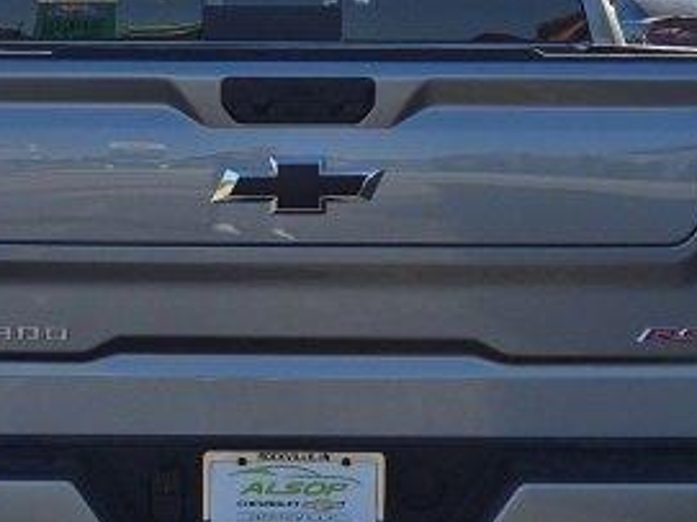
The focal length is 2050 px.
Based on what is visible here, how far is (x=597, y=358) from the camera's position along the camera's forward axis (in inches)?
152

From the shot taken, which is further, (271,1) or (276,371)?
(271,1)

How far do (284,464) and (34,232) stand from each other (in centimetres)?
64

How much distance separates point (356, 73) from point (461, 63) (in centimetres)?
20

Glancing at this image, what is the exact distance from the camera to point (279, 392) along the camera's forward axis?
12.6 ft

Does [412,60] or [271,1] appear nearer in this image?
[412,60]

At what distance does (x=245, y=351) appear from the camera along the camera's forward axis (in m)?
3.83

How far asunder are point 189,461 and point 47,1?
77.7 inches

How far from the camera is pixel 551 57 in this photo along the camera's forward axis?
3840 mm

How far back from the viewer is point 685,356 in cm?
388

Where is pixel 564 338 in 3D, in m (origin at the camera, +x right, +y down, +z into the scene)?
(0.40, 0.14, 3.84)

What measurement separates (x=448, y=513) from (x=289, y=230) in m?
0.64

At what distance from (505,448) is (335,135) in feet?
2.20

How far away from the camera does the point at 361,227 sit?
3796mm

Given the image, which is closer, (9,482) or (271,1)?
(9,482)

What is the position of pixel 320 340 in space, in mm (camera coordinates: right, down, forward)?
(-53, 149, 3839)

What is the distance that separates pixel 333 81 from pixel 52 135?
1.73ft

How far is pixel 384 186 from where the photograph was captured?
3.79m

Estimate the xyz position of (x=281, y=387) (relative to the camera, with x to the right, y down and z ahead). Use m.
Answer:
(-0.13, 0.24, 3.83)

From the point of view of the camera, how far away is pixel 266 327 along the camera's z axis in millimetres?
3822

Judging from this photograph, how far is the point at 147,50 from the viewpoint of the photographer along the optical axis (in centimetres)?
383
